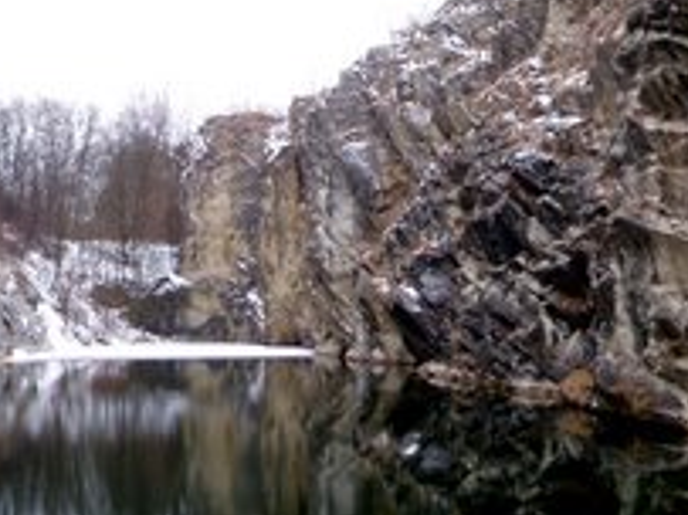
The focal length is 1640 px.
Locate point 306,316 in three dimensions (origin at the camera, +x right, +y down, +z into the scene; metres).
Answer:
(-1.76, 2.59, 73.12)

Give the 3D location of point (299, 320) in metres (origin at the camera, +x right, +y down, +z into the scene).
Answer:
(-2.09, 2.78, 74.36)

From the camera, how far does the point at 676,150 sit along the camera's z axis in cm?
3205

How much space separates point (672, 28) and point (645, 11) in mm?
1182

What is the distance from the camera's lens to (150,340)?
261ft

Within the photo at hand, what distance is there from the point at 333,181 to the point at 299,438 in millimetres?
34372

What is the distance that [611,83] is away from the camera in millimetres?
37555

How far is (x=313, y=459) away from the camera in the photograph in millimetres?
29616

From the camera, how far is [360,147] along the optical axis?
214 ft

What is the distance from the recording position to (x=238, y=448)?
31.1 m

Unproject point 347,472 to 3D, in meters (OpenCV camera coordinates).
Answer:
(0.01, 3.55, 27.49)

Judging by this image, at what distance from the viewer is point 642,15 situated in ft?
106

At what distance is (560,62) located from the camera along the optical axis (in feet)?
155

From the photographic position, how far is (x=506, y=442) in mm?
31980
